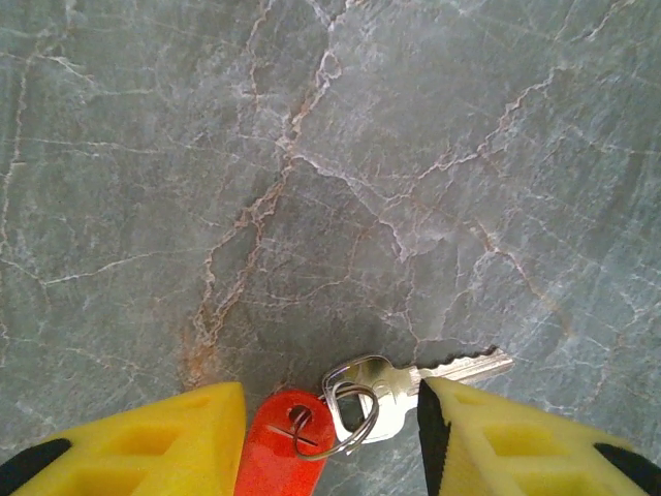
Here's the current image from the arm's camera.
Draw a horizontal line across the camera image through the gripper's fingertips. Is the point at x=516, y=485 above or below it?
Below
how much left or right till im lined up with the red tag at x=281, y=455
Left: 13 mm
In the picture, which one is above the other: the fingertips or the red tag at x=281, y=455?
The fingertips
